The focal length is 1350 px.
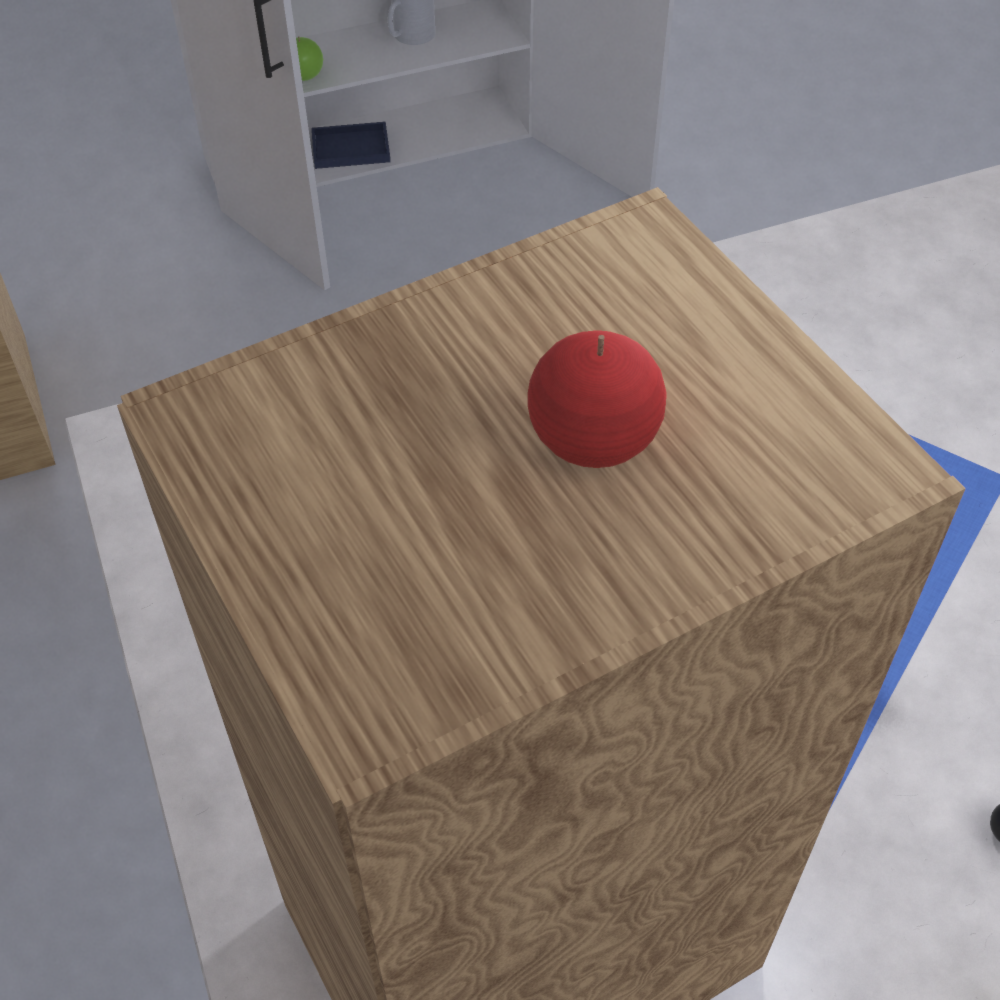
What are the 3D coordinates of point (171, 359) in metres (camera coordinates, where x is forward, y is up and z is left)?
(2.501, 0.261, 0.611)

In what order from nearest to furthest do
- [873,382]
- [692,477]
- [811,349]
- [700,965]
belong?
[692,477], [811,349], [700,965], [873,382]

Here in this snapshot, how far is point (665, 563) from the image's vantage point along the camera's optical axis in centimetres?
57.4

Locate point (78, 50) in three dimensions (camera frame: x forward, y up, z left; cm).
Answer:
(312.4, 104.4, 97.9)

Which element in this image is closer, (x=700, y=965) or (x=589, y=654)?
(x=589, y=654)

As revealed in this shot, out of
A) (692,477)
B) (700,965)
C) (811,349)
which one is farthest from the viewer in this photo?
(700,965)

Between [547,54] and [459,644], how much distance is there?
2.38m

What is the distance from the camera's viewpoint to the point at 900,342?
59.50 inches

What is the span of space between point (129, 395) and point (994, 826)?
830 mm

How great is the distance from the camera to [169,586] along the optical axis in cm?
130.9

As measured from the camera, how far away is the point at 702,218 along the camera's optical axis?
2.74 metres

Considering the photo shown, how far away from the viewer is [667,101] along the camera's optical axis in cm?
299.1

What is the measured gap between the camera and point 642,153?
8.802 ft

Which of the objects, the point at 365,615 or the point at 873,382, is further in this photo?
the point at 873,382

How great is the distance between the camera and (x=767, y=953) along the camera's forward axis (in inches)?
41.33

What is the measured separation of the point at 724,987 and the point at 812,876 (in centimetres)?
12.8

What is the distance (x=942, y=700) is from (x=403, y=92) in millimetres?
2111

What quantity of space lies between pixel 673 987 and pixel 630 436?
551 mm

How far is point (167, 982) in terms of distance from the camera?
178.5 cm

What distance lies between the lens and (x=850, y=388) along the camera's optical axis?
0.64 meters

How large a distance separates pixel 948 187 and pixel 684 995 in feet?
3.61

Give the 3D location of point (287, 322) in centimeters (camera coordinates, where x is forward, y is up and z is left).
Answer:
(256.1, 33.8, 40.4)
